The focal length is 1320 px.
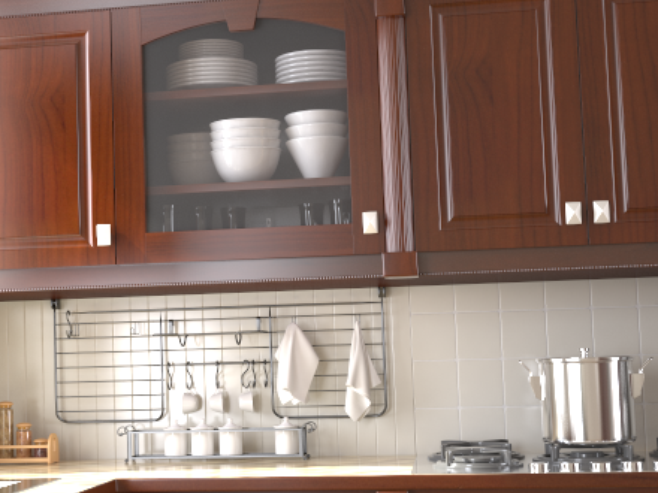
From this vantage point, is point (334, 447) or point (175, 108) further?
point (334, 447)

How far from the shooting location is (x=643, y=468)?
116 inches

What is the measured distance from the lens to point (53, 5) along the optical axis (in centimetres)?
325

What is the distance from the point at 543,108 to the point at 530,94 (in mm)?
44

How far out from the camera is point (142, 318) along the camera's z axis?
3610mm

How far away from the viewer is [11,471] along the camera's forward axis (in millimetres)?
3226

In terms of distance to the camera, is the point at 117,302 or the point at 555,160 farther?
the point at 117,302

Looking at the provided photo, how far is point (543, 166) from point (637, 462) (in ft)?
2.27

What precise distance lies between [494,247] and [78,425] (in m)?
1.28

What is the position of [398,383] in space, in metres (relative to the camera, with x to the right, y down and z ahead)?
(0.18, 0.36, 3.54)

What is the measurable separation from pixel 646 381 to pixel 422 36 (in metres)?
1.08

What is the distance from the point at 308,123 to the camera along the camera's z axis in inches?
124

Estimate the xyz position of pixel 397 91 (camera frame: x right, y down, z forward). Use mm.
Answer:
(157, -361, 3108)

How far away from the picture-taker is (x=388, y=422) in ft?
11.6

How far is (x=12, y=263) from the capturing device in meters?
3.18

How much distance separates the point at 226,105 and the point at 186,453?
3.09ft

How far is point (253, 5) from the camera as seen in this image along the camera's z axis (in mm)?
3176

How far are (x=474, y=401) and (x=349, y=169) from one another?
775 millimetres

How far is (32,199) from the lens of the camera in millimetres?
3193

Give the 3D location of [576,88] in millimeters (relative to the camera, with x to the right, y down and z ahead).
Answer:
(564, -362, 3098)

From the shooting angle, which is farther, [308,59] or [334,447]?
[334,447]
